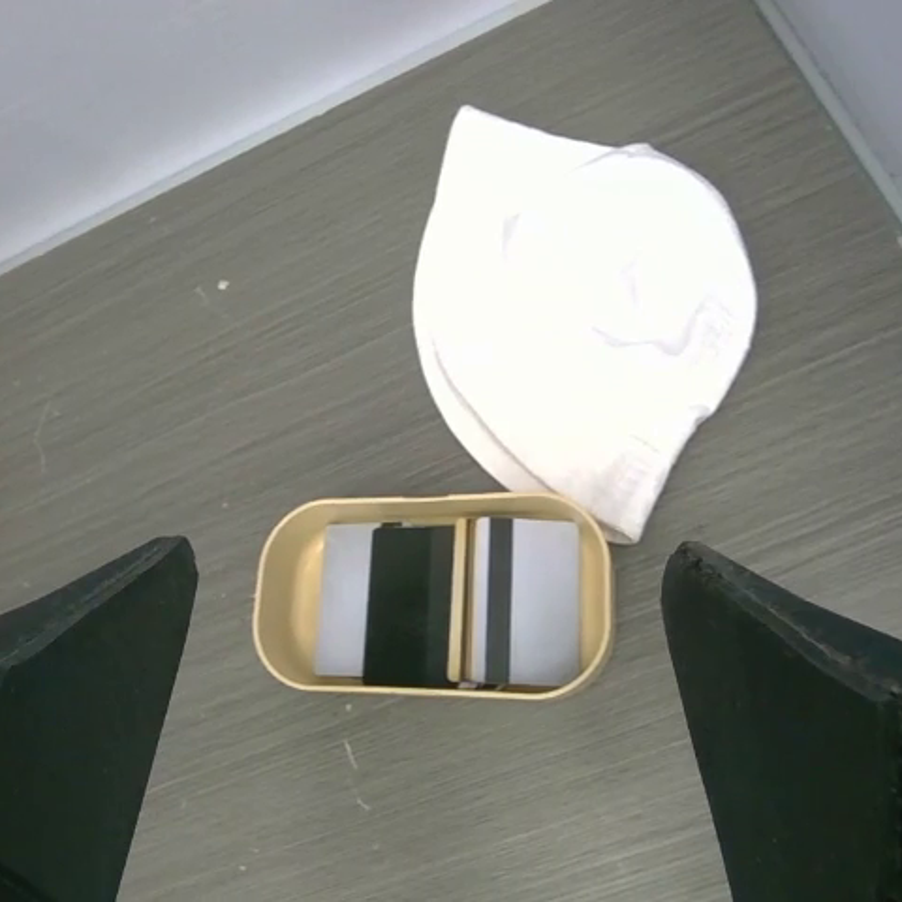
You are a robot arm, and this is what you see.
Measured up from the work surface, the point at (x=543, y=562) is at 1.9cm.
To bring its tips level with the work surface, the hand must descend 29.5cm.
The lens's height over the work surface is 43.5cm.
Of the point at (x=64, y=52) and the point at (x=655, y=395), the point at (x=64, y=52) is higher.
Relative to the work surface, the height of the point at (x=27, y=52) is 12.6cm.
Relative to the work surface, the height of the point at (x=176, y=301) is 0.0cm.
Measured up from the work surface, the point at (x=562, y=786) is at 0.0cm.
